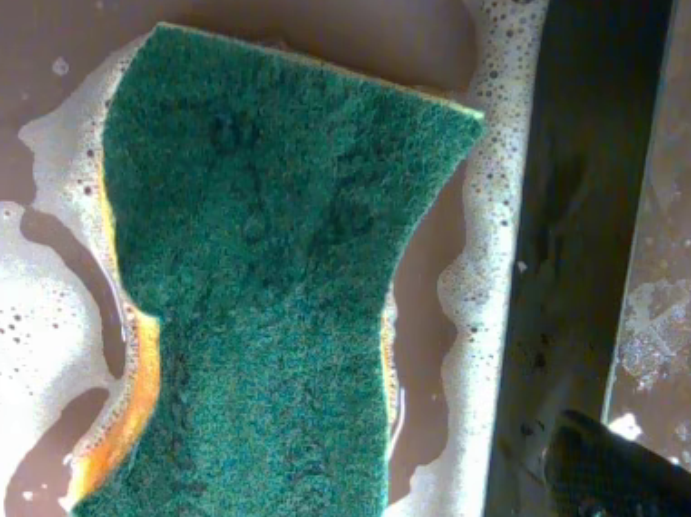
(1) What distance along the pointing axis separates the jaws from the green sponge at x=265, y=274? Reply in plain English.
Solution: The forward distance from the fingertips along the tool axis to the green sponge at x=265, y=274 is 2.8cm.
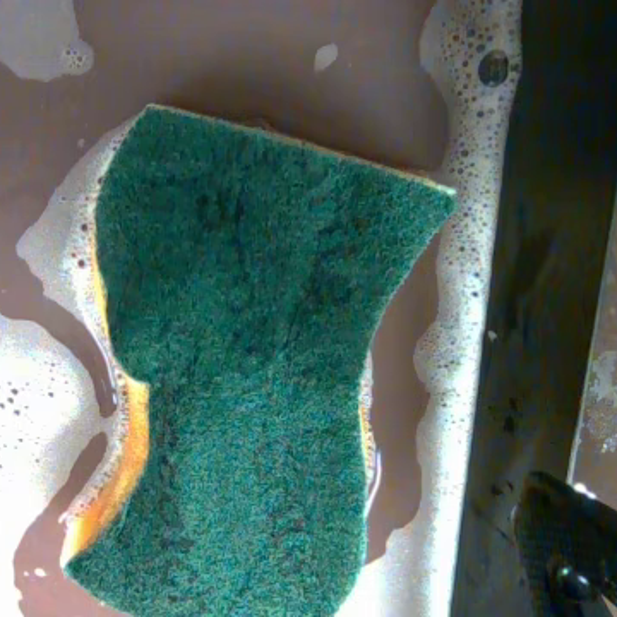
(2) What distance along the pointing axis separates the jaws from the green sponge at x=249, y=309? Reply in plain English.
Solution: The forward distance from the fingertips along the tool axis to the green sponge at x=249, y=309 is 2.9cm.
